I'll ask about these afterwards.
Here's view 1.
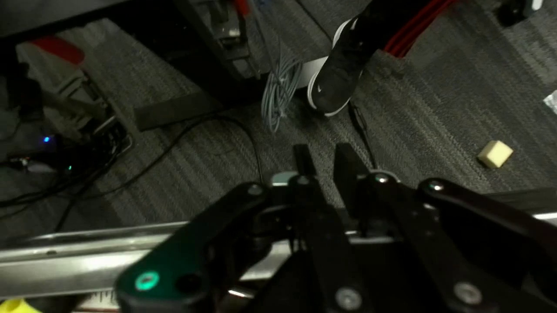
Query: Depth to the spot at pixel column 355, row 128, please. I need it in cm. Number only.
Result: 114.0
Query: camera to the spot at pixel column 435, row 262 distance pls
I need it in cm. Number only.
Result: 7.7
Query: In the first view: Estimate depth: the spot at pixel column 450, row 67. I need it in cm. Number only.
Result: 111.4
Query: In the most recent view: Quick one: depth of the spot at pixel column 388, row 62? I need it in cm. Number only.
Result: 114.2
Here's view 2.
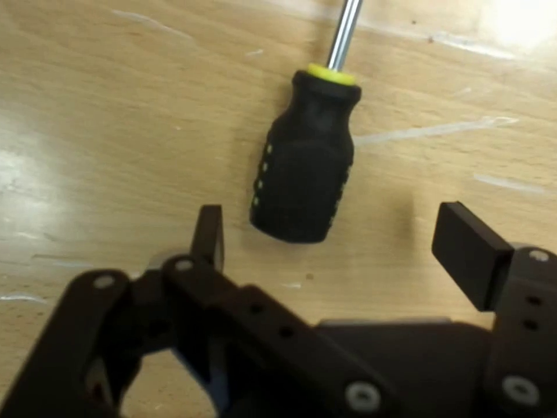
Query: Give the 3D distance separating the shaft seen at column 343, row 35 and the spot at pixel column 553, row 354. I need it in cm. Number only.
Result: 10.2
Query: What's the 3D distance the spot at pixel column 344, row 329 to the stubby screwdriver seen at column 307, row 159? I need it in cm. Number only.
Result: 6.5
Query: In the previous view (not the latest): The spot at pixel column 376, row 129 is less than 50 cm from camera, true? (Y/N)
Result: N.
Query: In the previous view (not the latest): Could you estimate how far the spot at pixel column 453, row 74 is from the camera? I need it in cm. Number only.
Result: 111.1
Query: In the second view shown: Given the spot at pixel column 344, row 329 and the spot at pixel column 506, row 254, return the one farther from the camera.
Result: spot at pixel column 506, row 254
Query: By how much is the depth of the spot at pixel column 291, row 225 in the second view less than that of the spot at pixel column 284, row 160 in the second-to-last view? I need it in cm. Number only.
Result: 101.1
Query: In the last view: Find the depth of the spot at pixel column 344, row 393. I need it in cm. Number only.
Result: 6.6
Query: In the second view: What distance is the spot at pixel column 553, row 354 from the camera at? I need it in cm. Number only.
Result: 7.4
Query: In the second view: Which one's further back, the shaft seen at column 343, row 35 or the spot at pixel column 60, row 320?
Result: shaft seen at column 343, row 35
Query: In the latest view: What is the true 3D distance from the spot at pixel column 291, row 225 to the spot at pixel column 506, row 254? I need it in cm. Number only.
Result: 6.7
